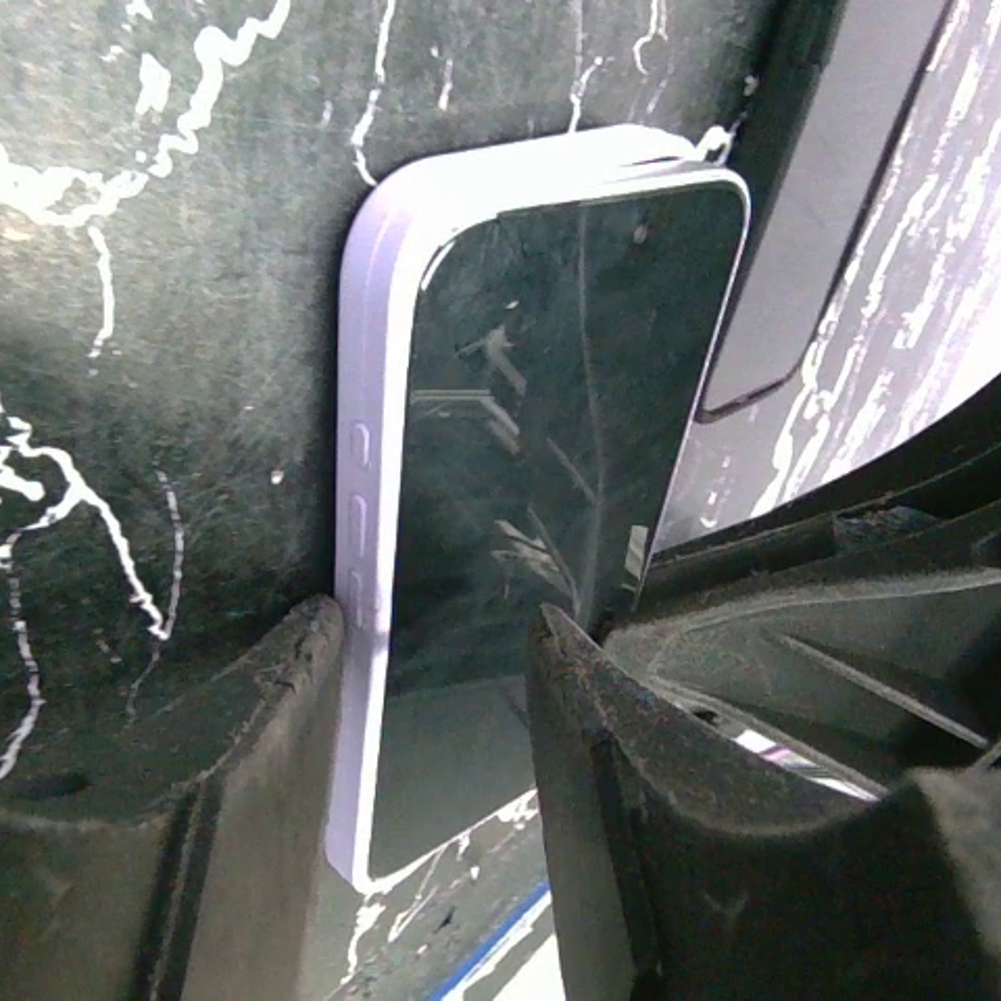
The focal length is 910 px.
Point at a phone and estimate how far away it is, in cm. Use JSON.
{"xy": [536, 270], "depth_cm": 12.2}
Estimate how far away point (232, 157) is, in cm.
9.7
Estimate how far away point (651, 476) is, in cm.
16.7
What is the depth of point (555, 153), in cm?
12.9
